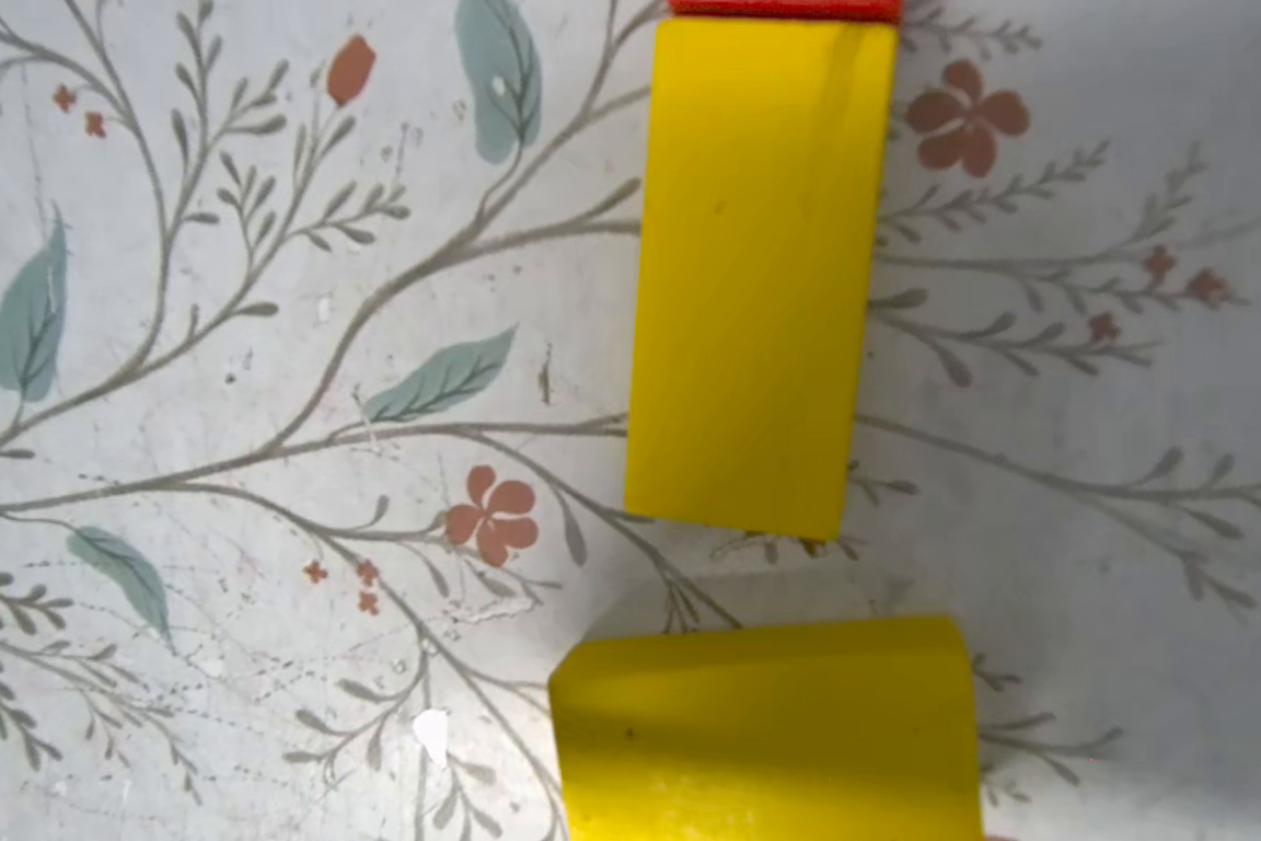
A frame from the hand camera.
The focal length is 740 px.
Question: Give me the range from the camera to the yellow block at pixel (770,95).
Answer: 9.2cm or so.

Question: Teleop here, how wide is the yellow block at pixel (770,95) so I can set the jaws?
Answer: 3.0cm

